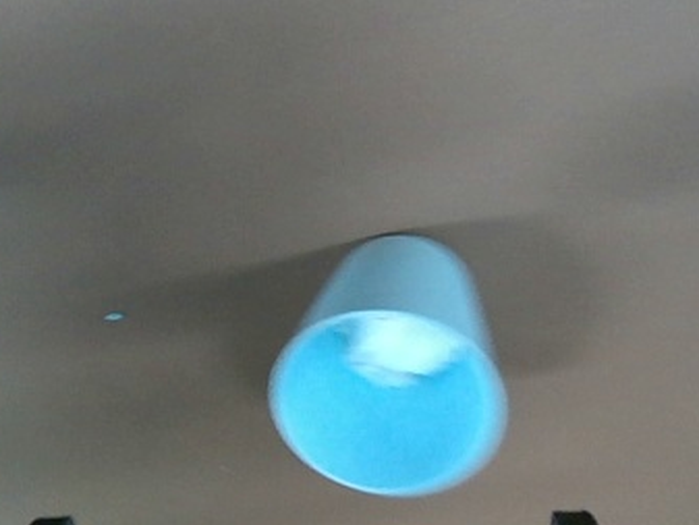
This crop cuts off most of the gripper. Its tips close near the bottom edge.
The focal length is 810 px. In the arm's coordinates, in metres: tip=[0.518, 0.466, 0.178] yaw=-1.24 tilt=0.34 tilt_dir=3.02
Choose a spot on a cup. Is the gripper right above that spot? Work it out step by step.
Cup: pixel (388, 393)
Going straight down, the gripper lands at: (407, 196)
Gap right in the picture: about -0.002 m
Gap up in the picture: about -0.064 m
Picture right, in the arm's axes = (cos(yaw), sin(yaw)) = (cos(-1.24), sin(-1.24)) = (0.325, -0.946)
Picture up, in the arm's axes = (-sin(yaw), cos(yaw)) = (0.946, 0.325)
Move = gap right * picture right + gap up * picture up = -0.002 * (0.325, -0.946) + (-0.064) * (0.946, 0.325) = (-0.061, -0.019) m
Target = tip + move = (0.518, 0.466) + (-0.061, -0.019) = (0.457, 0.447) m
Distance to move = sqrt((-0.061)^2 + (-0.019)^2) = 0.064 m
Lined up (within 0.02 m)? 0.064 >= 0.02, so no
